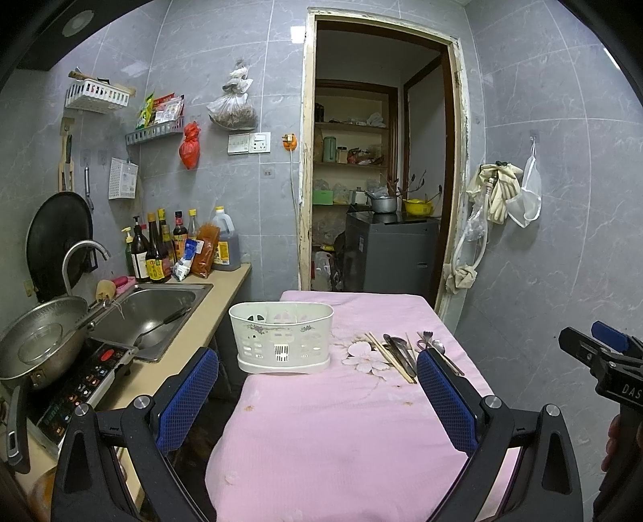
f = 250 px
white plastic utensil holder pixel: (281, 337)
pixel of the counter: (169, 361)
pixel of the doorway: (382, 181)
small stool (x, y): No small stool visible.
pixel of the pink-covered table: (342, 422)
